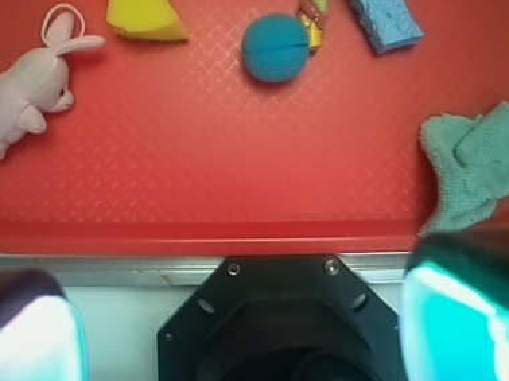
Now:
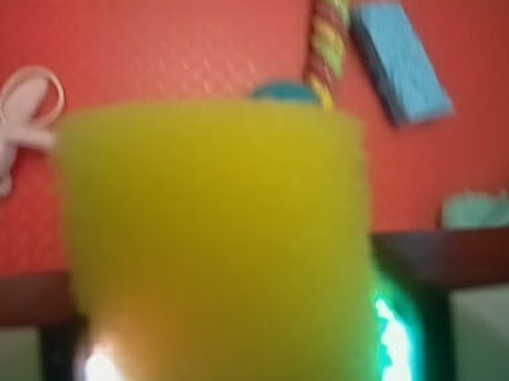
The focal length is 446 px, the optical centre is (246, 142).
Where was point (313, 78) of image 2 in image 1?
[302, 16]
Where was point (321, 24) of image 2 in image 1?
out of view
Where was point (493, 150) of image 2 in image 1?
[466, 72]
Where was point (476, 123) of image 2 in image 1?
[449, 49]
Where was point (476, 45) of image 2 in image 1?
out of view
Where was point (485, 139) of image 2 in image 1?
[458, 63]
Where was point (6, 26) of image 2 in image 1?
out of view
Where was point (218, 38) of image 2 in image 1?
out of view
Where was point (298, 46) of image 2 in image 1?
out of view
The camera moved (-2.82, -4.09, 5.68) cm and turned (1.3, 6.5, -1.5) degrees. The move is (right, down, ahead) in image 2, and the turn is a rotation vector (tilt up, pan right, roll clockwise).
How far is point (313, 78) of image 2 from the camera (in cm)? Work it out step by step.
Match in image 1: (302, 16)
Lens distortion: small
Without the rotation = (302, 16) rotated by (-1.3, -6.5, 1.5) degrees = (254, 29)
Shift in x = 254 − 313 = -59 px
Pixels from centre = 254 − 246 = 8 px
Depth = (focal length × move right − pixels from centre × move ahead) ÷ shift = (446 × (-2.82) − 8 × 5.68) ÷ (-59) = (-1257.72 − 45.44) ÷ (-59) = -1303.16 ÷ (-59) = 22.1 cm
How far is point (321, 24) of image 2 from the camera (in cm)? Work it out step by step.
Match in image 1: out of view, so can't triangulate
Estimated depth ≈ 23.0 cm
